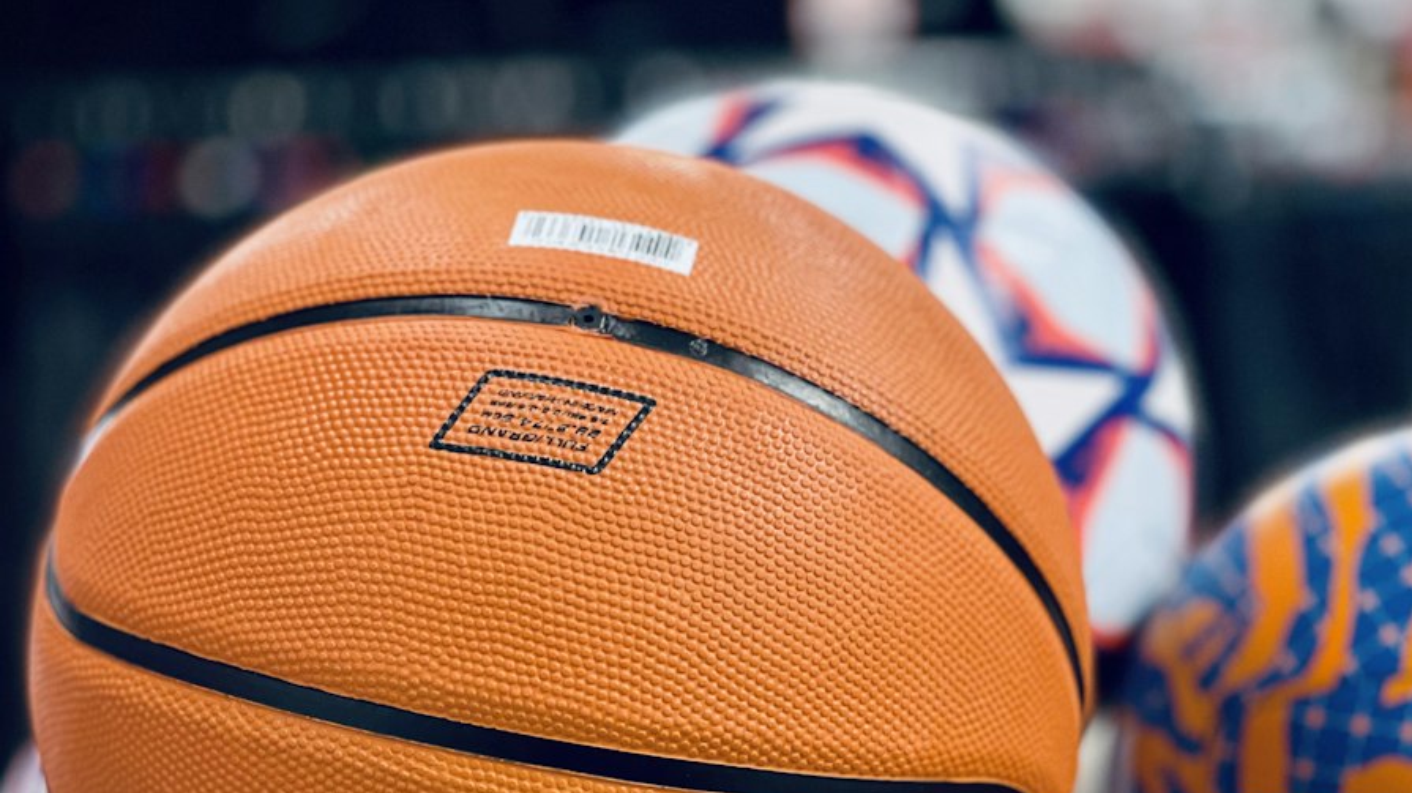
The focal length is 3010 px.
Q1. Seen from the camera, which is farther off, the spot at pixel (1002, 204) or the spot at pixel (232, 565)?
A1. The spot at pixel (1002, 204)

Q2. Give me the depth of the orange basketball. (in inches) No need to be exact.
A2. Approx. 26 in

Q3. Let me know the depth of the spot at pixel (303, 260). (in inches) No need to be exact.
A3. Approx. 29 in

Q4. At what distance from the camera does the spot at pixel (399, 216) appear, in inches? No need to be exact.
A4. Approx. 29 in

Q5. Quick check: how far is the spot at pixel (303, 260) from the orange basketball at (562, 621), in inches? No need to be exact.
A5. Approx. 5 in

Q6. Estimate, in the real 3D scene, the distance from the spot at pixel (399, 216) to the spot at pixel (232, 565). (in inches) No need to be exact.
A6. Approx. 4 in

